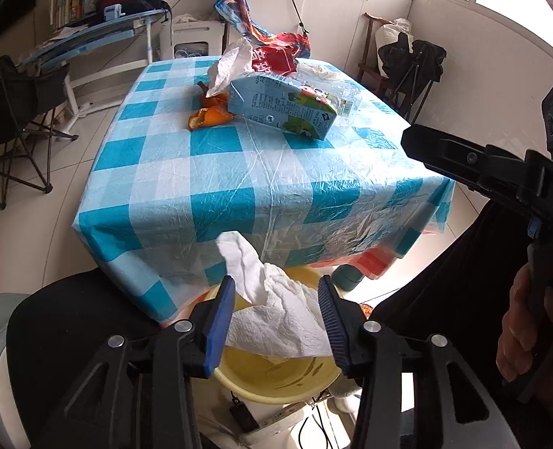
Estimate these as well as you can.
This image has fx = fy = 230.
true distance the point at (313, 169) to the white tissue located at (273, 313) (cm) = 15.1
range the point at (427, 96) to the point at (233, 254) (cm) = 155.9
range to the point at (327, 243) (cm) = 29.9
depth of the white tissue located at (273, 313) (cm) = 12.8
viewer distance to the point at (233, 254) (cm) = 15.0
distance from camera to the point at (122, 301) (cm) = 22.5
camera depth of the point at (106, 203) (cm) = 16.6
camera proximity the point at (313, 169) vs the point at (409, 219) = point at (313, 169)
